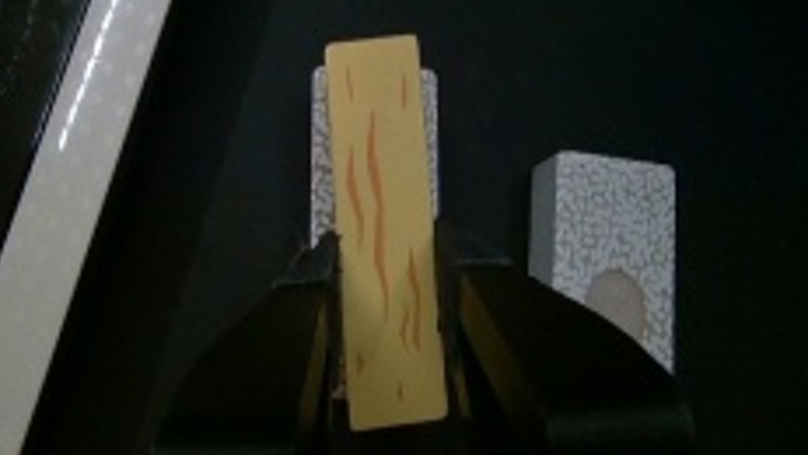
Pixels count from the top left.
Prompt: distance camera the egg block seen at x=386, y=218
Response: approximately 13.5 centimetres

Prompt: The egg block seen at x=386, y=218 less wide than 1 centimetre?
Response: no

